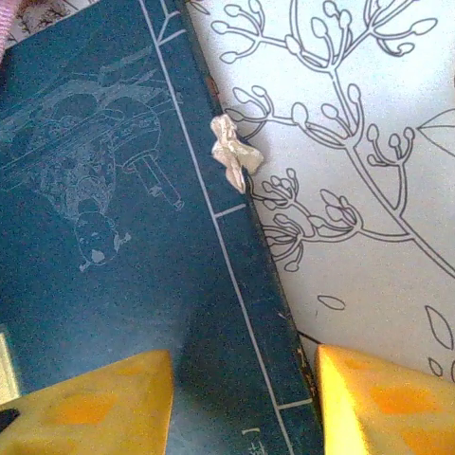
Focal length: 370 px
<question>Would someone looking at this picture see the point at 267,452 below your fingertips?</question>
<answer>Yes.</answer>
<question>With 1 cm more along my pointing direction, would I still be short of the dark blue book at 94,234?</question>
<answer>Yes</answer>
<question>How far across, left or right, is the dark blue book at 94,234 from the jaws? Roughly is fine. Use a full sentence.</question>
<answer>Laterally, the dark blue book at 94,234 lies away from the gripper tips by 4 cm left.</answer>
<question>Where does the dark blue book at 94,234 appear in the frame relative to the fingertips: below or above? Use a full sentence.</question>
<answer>In the frame, the dark blue book at 94,234 is above the fingertips.</answer>
